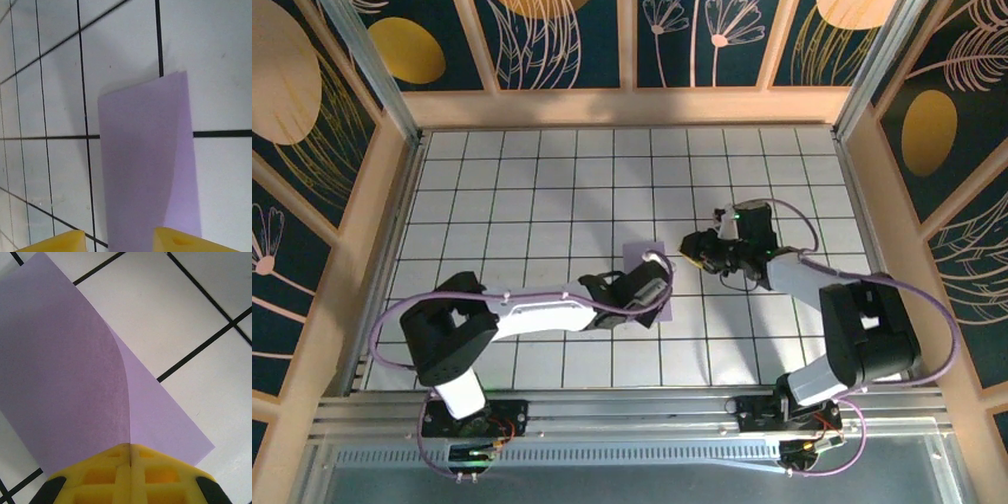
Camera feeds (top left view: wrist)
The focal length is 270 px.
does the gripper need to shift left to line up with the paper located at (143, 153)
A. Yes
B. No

B

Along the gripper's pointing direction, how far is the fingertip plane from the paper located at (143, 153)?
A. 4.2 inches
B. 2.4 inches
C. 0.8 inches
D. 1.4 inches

A

